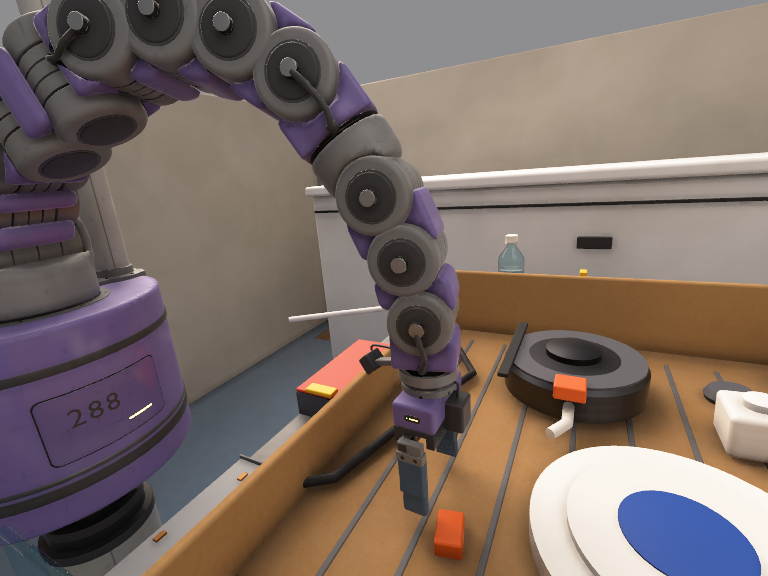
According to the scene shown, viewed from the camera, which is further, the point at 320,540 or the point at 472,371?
the point at 472,371

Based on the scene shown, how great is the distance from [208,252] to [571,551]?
214.8cm

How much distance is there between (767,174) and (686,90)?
3.743 feet

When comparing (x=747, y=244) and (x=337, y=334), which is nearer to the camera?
(x=747, y=244)

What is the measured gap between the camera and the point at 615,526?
392mm

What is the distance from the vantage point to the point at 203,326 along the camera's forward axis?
7.005 ft

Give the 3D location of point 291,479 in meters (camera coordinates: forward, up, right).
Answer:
(0.482, -0.239, -0.116)

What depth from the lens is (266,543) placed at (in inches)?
17.38

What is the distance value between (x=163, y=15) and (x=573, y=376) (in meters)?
0.663

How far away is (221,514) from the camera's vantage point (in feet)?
1.274

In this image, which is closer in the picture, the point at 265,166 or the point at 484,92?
the point at 484,92

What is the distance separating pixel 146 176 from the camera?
1.808 metres

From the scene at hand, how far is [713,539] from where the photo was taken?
36.7cm

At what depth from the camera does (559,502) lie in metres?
0.434

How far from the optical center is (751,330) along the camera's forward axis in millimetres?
716

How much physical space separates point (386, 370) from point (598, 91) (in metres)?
2.065

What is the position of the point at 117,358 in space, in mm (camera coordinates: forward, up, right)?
(516, -94, -356)

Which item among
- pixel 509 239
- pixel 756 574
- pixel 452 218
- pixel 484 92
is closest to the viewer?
pixel 756 574

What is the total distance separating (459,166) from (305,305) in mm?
1476

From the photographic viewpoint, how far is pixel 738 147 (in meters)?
1.817

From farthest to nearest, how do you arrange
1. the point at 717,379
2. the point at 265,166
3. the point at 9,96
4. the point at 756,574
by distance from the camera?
the point at 265,166
the point at 717,379
the point at 9,96
the point at 756,574

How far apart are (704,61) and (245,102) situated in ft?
7.742

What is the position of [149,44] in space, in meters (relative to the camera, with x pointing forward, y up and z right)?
(0.350, 0.221, -0.212)
